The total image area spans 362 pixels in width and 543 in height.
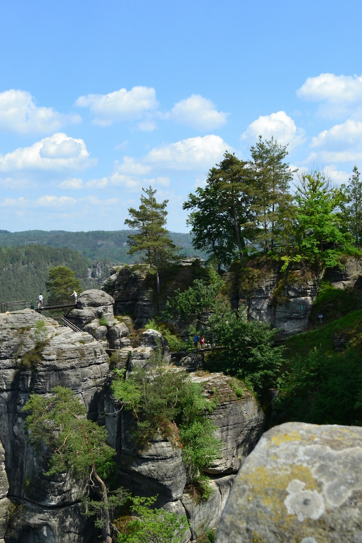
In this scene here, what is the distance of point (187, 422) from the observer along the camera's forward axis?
24.0 metres

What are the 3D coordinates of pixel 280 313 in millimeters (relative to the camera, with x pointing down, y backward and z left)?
(3374, -34271, -8021)

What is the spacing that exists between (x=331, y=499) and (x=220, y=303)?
29801 millimetres

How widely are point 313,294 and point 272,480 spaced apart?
30.8 metres

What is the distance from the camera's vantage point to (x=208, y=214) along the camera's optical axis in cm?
4041

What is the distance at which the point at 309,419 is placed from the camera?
75.6 ft

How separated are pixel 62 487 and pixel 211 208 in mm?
26200

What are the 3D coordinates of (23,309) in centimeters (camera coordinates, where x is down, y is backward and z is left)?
(282, -3103, 1169)

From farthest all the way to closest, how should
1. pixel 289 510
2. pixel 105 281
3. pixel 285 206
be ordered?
pixel 105 281
pixel 285 206
pixel 289 510

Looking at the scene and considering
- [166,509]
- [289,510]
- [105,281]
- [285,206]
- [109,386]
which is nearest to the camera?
[289,510]

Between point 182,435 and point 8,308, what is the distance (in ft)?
60.2

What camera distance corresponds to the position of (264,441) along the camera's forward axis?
4795mm

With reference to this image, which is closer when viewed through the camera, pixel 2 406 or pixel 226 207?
pixel 2 406

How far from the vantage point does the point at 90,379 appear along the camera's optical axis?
28.4 m

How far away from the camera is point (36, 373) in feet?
88.3

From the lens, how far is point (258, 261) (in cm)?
3703

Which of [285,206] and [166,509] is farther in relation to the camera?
[285,206]

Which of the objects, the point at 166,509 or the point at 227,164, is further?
the point at 227,164

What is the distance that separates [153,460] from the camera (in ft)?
74.2

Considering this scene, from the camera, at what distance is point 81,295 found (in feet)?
118

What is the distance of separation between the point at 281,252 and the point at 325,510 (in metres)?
33.5

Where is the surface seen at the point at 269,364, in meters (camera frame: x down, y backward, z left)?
(6.04, -27.58, -5.78)

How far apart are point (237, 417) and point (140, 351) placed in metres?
7.26
